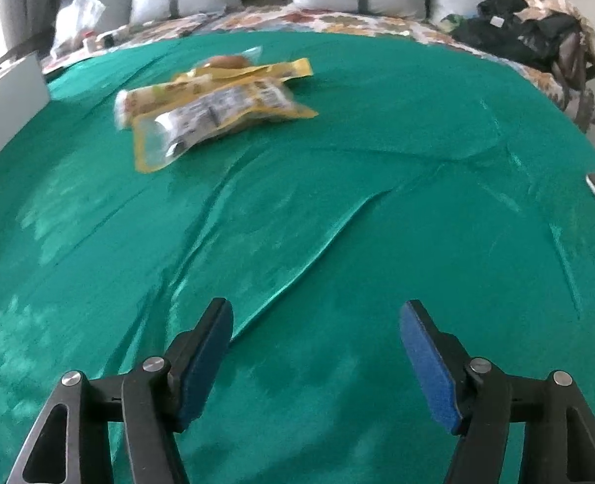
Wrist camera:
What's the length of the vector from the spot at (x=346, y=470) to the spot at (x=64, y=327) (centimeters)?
about 16.8 centimetres
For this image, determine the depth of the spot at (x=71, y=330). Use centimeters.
about 13.6 centimetres
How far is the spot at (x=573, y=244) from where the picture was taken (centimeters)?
about 16.3 centimetres
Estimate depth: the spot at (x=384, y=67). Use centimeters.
about 34.1 centimetres
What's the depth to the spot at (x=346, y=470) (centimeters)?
about 10.0 centimetres
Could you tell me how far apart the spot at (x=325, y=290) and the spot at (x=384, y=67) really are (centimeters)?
about 33.1 centimetres
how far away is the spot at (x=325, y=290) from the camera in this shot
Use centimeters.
about 15.3 centimetres
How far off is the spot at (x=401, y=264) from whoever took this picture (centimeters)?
about 16.1 centimetres
